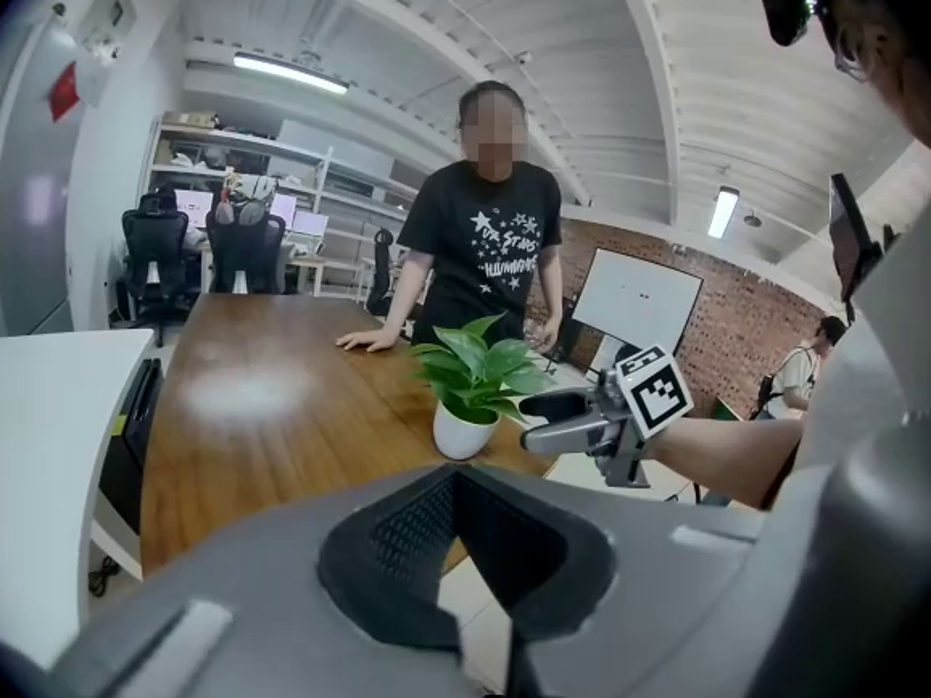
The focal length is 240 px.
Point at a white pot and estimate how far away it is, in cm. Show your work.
Pixel: (458, 439)
Endpoints: (433, 427), (488, 439)
Size in the image = sqrt((488 - 433)^2 + (439 - 427)^2) = 56 px
Real size: about 8.3 cm
Depth = focal length * real size / size in the image = 240 * 8.3 / 56 = 35.6 cm
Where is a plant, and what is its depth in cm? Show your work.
Pixel: (487, 376)
Endpoints: (444, 404), (517, 340)
Size in the image = sqrt((517 - 444)^2 + (404 - 340)^2) = 97 px
Real size: about 14.4 cm
Depth = focal length * real size / size in the image = 240 * 14.4 / 97 = 35.6 cm
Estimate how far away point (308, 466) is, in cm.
26.6
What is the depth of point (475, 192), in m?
0.61
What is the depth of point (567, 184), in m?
2.94
